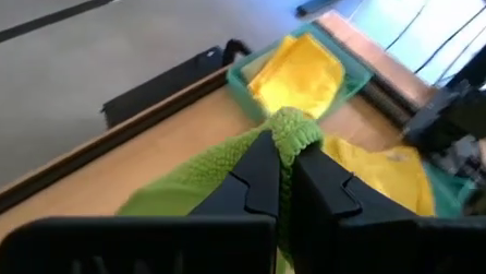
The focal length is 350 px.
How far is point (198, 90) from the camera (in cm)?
67.4
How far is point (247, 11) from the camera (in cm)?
218.0
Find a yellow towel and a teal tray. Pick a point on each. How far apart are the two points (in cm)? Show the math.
Yellow towel: pixel (296, 82), depth ~ 69.5 cm
Teal tray: pixel (359, 73), depth ~ 72.6 cm
Difference in the image plane ~ 13.4 cm
Depth difference = 72.6 - 69.5 = 3.1 cm
Straight-line distance = sqrt(difference in the image plane**2 + depth difference**2) = sqrt(13.4**2 + 3.1**2) = 13.8 cm
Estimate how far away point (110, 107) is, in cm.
100.1
